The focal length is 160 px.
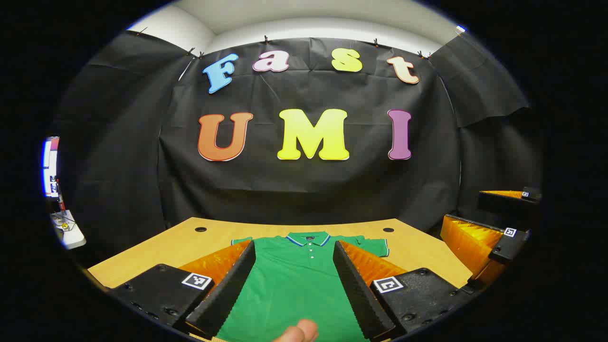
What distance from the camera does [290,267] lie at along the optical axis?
369 mm

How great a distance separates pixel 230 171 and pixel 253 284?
0.580 metres

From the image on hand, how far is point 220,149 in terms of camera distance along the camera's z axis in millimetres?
690

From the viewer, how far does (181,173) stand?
645 mm

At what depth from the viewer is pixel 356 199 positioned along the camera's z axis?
685mm

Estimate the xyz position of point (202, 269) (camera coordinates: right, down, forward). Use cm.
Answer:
(-7.3, 8.0, 7.1)

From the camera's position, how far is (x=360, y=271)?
8.3 cm

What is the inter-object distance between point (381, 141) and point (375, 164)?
12.7 centimetres

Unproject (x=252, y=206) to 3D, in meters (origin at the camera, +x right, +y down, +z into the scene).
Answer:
(-0.245, 0.184, 0.697)

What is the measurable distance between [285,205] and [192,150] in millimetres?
612

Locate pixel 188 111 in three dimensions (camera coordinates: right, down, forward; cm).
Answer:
(-68.2, -41.8, 64.5)

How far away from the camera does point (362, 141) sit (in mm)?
650

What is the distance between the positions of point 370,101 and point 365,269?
0.781 metres

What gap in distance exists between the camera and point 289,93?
0.698 metres

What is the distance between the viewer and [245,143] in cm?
70.1

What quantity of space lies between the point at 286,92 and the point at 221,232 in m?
0.831

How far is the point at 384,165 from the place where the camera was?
64.1 cm

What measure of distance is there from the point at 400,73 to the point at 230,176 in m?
1.126
